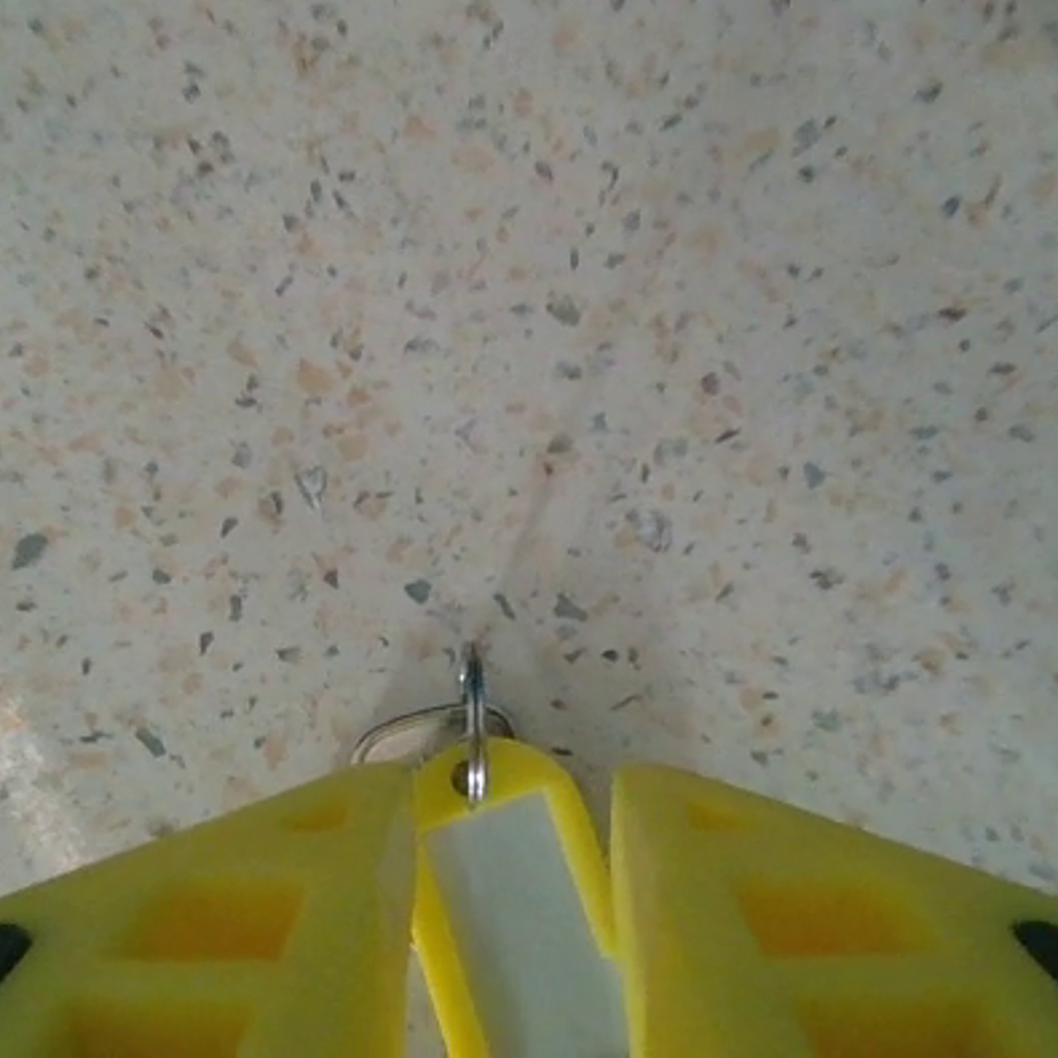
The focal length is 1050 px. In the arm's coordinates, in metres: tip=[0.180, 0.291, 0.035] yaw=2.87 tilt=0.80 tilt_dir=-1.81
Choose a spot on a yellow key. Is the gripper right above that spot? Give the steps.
Yellow key: pixel (499, 912)
Where the gripper would land: (519, 812)
Error right in the picture ≈ -0.002 m
Error up in the picture ≈ -0.010 m
Picture right, in the arm's axes = (cos(yaw), sin(yaw)) = (cos(2.87), sin(2.87)) = (-0.963, 0.268)
Picture up, in the arm's axes = (-sin(yaw), cos(yaw)) = (-0.268, -0.963)
Move = error right × picture right + error up × picture up = -0.002 × (-0.963, 0.268) + (-0.010) × (-0.268, -0.963) = (0.005, 0.009) m
Goal = tip + move = (0.180, 0.291) + (0.005, 0.009) = (0.185, 0.300) m
Distance to move = √(0.005² + 0.009²) = 0.010 m
Lined up (within 0.02 m)? 0.010 < 0.02, so yes
